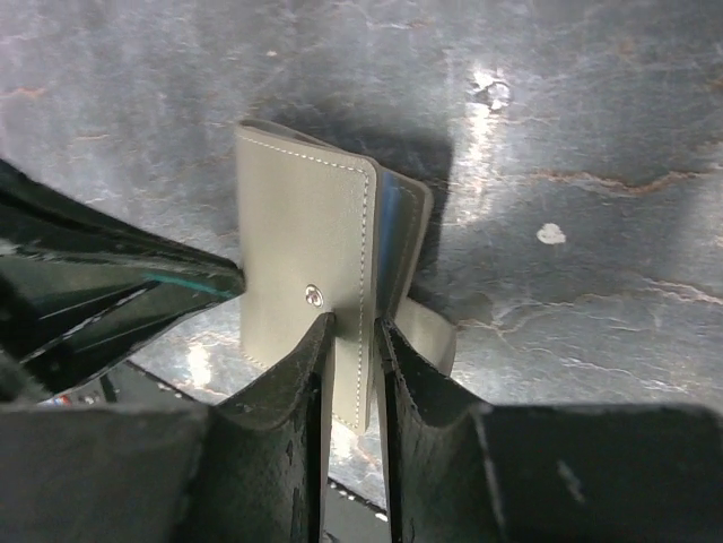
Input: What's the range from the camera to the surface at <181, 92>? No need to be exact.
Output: ~190mm
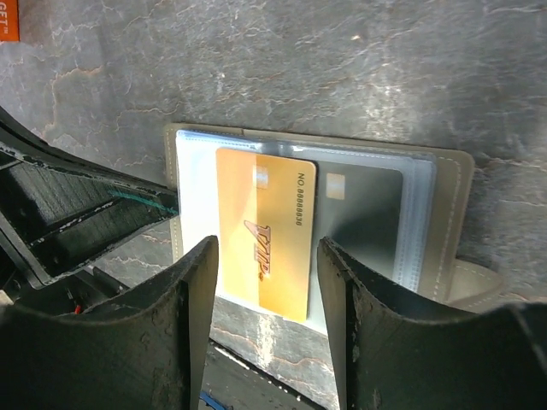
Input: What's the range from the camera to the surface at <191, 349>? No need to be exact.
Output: ~96mm
